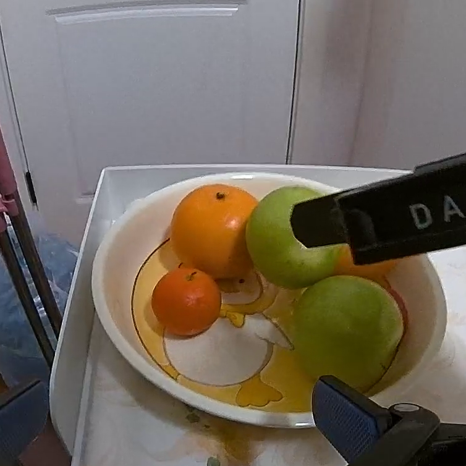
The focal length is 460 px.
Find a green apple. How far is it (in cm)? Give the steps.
Position in the image: (290, 264)
Opposite edges: (272, 191), (308, 285)
Size in the image = sqrt((308 - 272)**2 + (285 - 191)**2) = 101 px
Actual size ~ 5.1 cm
Depth = focal length * actual size / size in the image = 460 * 5.1 / 101 = 23.2 cm
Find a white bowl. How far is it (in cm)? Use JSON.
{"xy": [139, 231], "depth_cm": 29.1}
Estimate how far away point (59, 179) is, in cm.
133.2
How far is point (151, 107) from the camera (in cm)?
118.3
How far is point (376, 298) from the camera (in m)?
0.20
